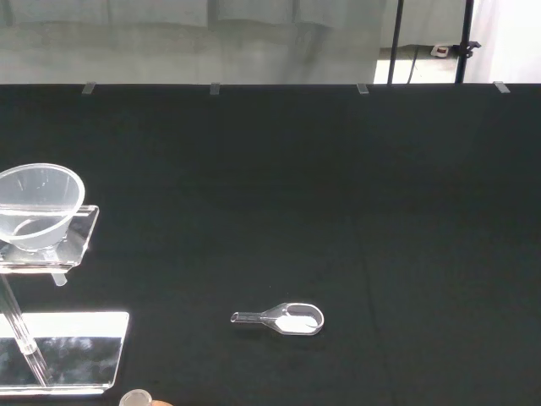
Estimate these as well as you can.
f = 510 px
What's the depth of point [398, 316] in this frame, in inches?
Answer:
24.1 inches
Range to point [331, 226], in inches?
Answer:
28.6 inches
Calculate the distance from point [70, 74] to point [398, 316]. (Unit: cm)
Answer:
83.8 centimeters
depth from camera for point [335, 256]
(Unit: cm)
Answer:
68.3 centimeters
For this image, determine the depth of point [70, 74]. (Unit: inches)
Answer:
42.5 inches
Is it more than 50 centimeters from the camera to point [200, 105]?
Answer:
Yes
